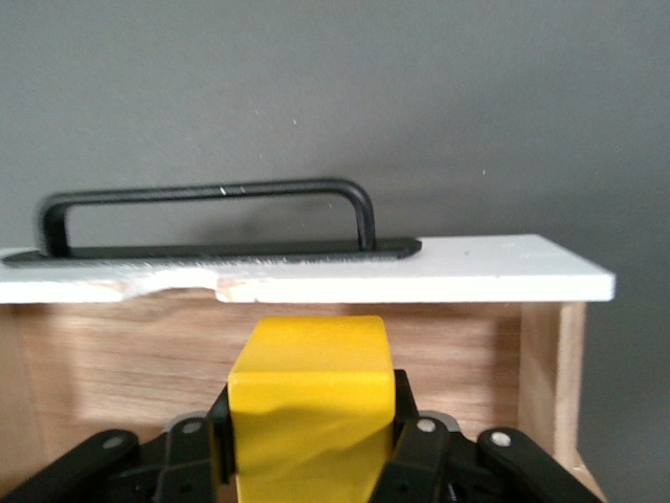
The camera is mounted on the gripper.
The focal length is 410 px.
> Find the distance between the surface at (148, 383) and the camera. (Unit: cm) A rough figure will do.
25 cm.
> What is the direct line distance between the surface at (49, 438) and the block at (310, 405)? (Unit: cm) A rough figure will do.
25 cm.
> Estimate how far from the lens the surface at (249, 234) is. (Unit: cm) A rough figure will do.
34 cm.
